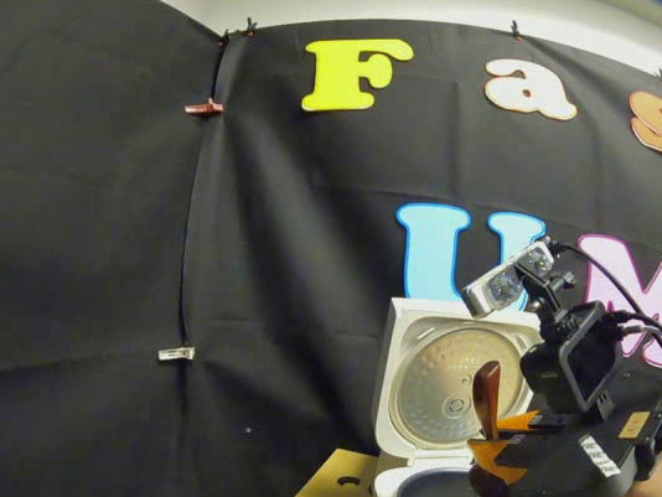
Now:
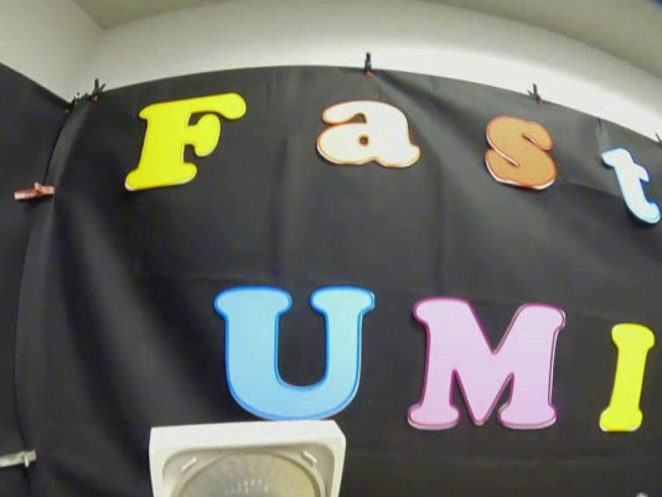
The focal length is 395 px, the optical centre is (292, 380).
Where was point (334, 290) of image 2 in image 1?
[509, 215]
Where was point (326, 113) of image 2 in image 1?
[489, 66]
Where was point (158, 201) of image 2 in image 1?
[335, 122]
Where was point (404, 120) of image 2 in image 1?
[559, 81]
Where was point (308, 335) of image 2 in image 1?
[483, 252]
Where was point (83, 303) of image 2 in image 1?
[261, 207]
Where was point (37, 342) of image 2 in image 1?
[209, 243]
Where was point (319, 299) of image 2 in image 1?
[495, 221]
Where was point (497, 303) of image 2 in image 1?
[649, 247]
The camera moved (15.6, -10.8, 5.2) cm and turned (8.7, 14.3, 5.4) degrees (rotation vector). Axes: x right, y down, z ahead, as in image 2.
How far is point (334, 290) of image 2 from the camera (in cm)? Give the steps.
Match in image 1: (509, 215)
Lens distortion: too large to triangulate
Estimated depth ≈ 77.3 cm
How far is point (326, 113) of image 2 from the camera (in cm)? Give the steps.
Match in image 1: (489, 66)
Lens distortion: too large to triangulate
Estimated depth ≈ 73.0 cm
